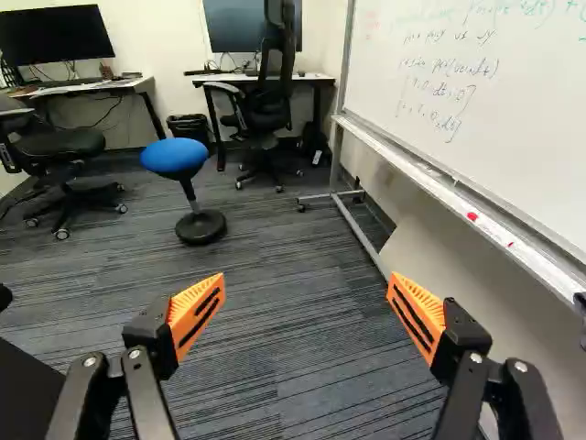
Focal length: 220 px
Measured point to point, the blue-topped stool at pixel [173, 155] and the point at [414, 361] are 56.7 in apart.
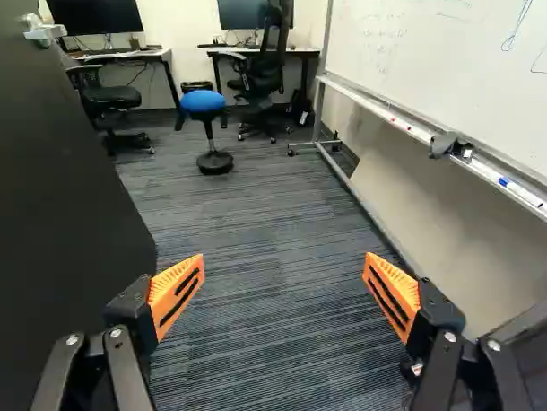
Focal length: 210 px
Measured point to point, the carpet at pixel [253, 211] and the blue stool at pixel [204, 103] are 32.4 in apart.
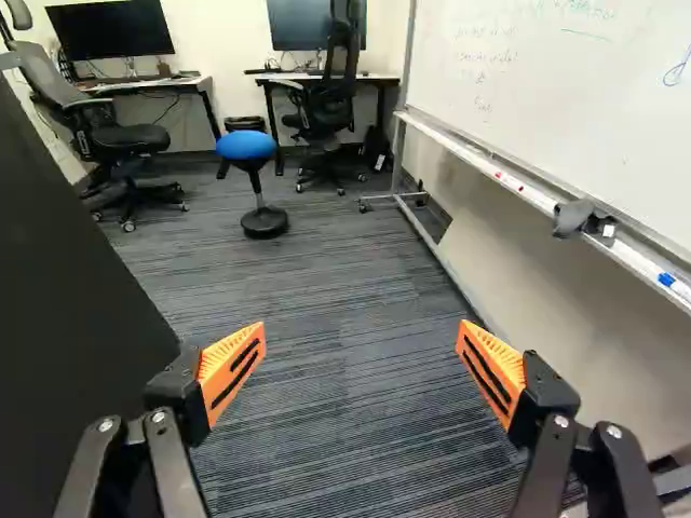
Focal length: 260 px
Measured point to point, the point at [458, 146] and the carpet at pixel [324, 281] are 35.9 in apart.
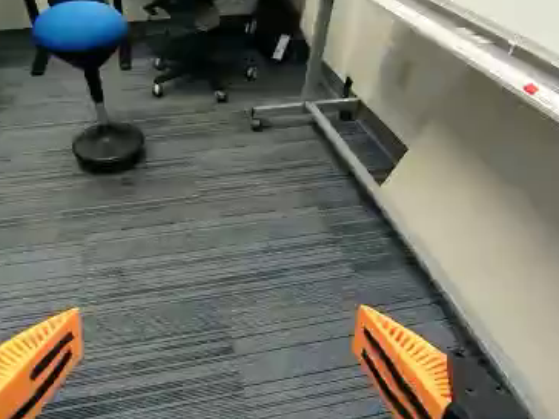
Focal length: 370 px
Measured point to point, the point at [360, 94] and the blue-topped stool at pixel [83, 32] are 53.3 in apart.
